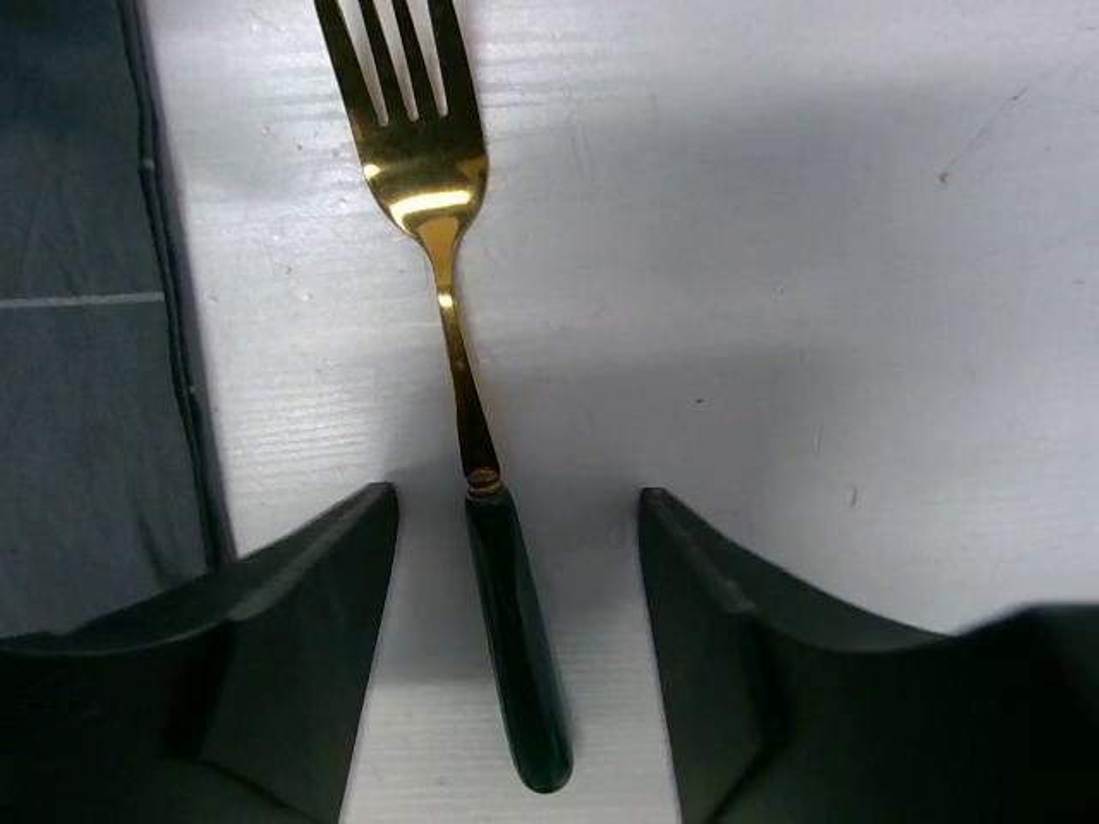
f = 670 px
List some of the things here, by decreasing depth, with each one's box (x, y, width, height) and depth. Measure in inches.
1. dark gray cloth napkin: [0, 0, 209, 637], 5.7 in
2. gold fork: [314, 0, 258, 793], 4.9 in

